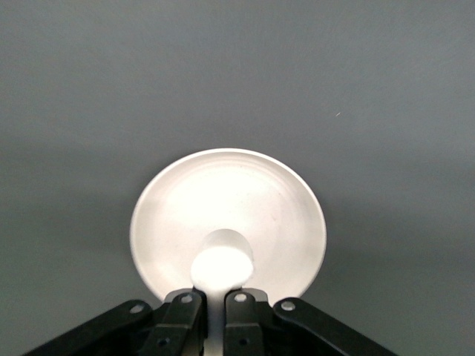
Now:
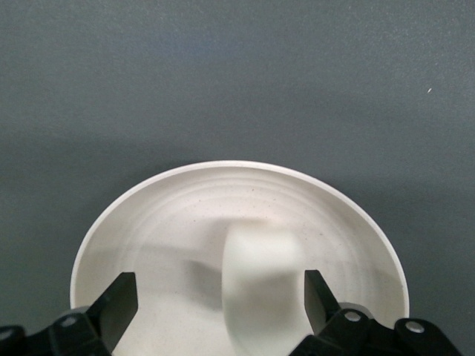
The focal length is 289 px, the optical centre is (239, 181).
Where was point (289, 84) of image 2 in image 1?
[263, 108]
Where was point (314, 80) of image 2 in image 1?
[276, 106]
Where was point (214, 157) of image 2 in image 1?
[219, 147]
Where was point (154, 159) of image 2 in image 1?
[183, 147]
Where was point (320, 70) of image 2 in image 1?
[280, 101]
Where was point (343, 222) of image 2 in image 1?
[291, 186]
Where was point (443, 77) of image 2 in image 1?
[344, 108]
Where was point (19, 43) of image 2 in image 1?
[108, 77]
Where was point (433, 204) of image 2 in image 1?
[342, 177]
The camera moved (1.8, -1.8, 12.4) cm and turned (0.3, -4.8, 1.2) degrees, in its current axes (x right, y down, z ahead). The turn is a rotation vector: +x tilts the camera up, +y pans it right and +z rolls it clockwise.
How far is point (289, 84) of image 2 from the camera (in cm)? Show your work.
In image 1: (263, 108)
Lens distortion: small
Corrected for the turn = (263, 108) rotated by (-0.3, 4.8, -1.2) degrees = (286, 108)
Shift in y = 108 - 84 = 24 px
Pixels from centre = 108 - 181 = -73 px
Depth = (focal length · move down - pixels from centre · move ahead) / shift = (289 · (-1.8) - (-73) · 12.4) / 24 = (-520.2 - (-905.2)) / 24 = 385 / 24 = 16.0 cm
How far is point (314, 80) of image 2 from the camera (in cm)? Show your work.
In image 1: (276, 106)
Lens distortion: small
Corrected for the turn = (276, 106) rotated by (-0.3, 4.8, -1.2) degrees = (299, 106)
Shift in y = 106 - 80 = 26 px
Pixels from centre = 106 - 181 = -75 px
Depth = (focal length · move down - pixels from centre · move ahead) / shift = (289 · (-1.8) - (-75) · 12.4) / 26 = (-520.2 - (-930)) / 26 = 409.8 / 26 = 15.8 cm
